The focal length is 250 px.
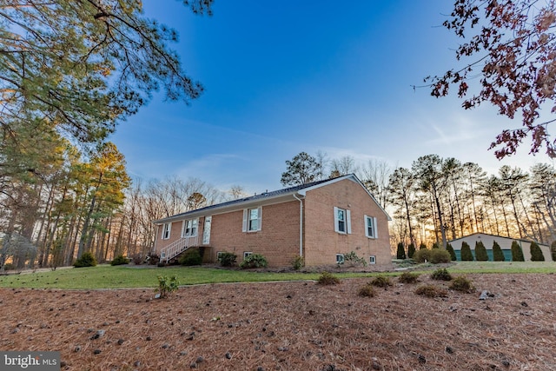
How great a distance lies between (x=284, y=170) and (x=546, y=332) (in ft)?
85.0

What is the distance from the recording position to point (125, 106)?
18.1 feet

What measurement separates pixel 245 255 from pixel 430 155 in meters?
24.1

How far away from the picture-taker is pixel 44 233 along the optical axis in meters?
22.6

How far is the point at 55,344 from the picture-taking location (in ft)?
9.18

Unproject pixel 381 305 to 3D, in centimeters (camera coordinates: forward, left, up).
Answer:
(405, -169, -195)

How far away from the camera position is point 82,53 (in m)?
5.01

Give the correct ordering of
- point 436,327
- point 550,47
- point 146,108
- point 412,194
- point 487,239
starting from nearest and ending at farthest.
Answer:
point 550,47, point 436,327, point 146,108, point 487,239, point 412,194

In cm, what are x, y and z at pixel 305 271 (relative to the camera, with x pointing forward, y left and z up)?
(990, -109, -342)

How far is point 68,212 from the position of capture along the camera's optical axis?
22.5 meters

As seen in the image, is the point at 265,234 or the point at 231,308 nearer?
the point at 231,308

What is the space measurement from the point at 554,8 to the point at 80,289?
375 inches

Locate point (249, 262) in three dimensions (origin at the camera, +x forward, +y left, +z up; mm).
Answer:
(11648, 1321, -3618)

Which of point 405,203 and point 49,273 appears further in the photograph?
point 405,203

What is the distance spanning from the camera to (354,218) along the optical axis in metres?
14.6

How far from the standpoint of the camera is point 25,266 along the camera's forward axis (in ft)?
69.4

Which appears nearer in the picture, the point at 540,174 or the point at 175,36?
the point at 175,36

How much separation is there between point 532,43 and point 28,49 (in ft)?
26.7

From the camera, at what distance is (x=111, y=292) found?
5.82m

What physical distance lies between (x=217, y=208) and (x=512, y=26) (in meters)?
14.3

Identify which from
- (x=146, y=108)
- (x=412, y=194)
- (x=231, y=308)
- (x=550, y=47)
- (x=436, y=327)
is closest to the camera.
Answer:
(x=550, y=47)

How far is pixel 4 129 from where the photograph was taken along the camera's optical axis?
625cm

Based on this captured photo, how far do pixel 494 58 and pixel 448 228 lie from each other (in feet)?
107
